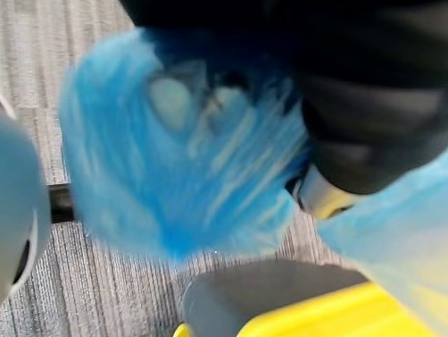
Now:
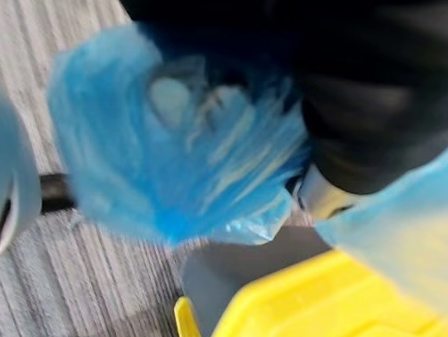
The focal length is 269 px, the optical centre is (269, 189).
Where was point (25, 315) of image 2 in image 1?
[26, 326]
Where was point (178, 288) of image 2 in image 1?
[179, 314]
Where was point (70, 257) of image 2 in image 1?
[79, 272]
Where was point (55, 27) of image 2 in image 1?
hidden
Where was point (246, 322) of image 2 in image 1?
out of view
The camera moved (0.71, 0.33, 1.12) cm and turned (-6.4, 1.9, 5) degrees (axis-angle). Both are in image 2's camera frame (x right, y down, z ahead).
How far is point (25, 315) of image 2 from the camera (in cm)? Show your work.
Match in image 1: (26, 326)
Lens distortion: small
With the camera's turn undone = (26, 326) rotated by (6.4, -1.9, -5) degrees = (34, 314)
Shift in x = 34 - 25 = 9 px, too small to triangulate
Estimated depth ≈ 47.2 cm
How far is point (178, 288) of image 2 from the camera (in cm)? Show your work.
Match in image 1: (179, 314)
Lens distortion: small
With the camera's turn undone = (179, 314) rotated by (6.4, -1.9, -5) degrees = (183, 288)
Shift in x = 183 - 178 = 5 px, too small to triangulate
Estimated depth ≈ 57.9 cm
